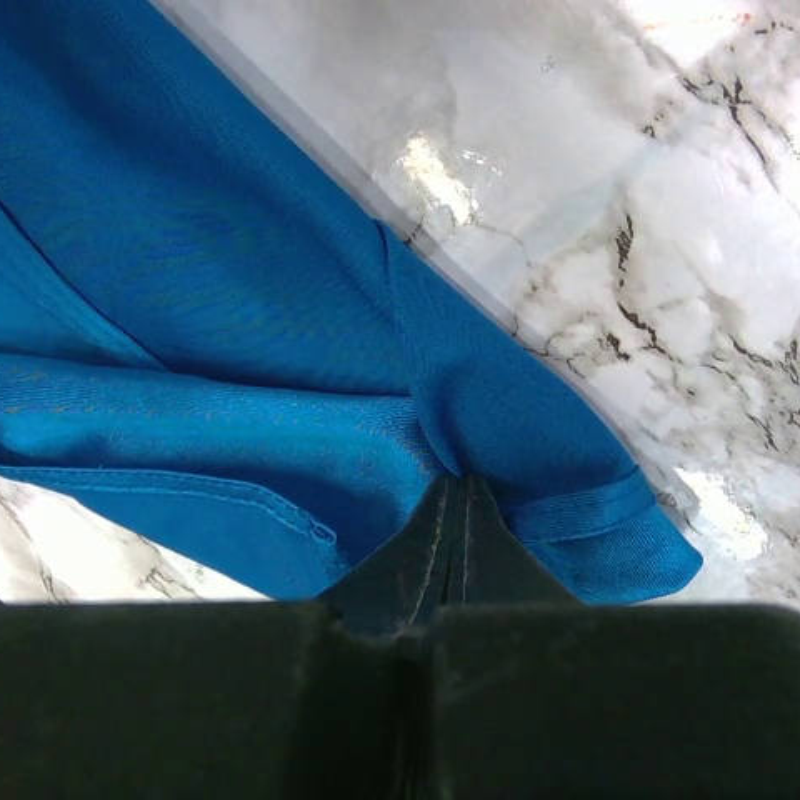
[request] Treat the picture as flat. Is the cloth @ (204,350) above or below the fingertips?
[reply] above
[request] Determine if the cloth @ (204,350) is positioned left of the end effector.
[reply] yes
